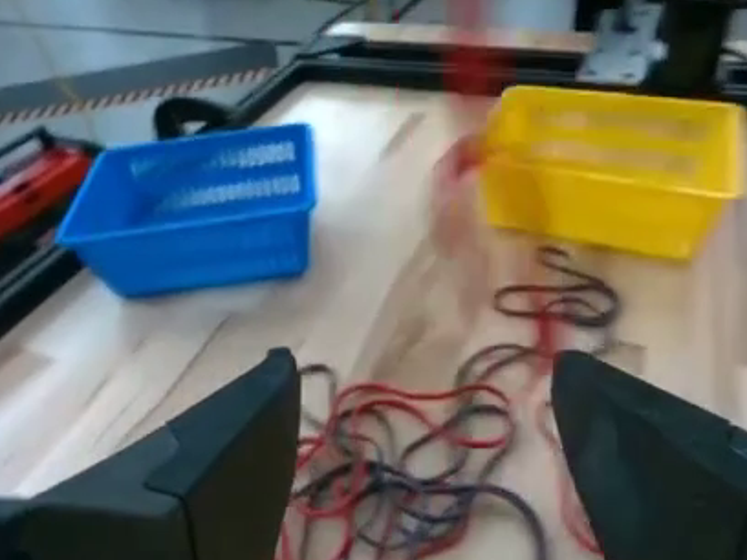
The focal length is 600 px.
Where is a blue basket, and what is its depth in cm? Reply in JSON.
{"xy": [193, 204], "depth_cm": 44.2}
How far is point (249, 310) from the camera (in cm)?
36.0
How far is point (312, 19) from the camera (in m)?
3.433
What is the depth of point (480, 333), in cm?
32.7
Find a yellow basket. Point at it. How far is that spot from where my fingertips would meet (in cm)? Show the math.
Where the fingertips would meet: pixel (430, 374), depth ≈ 11.0 cm
Yellow basket: pixel (639, 185), depth ≈ 32.7 cm
Ahead = object depth - fingertip depth = 32.7 - 11.0 = 21.7 cm
Right of the fingertips ≈ 13.6 cm
Down from the fingertips ≈ -6.6 cm
Distance = sqrt(ahead^2 + right^2 + down^2) = sqrt(21.7^2 + 13.6^2 + (-6.6)^2) = 26.4 cm
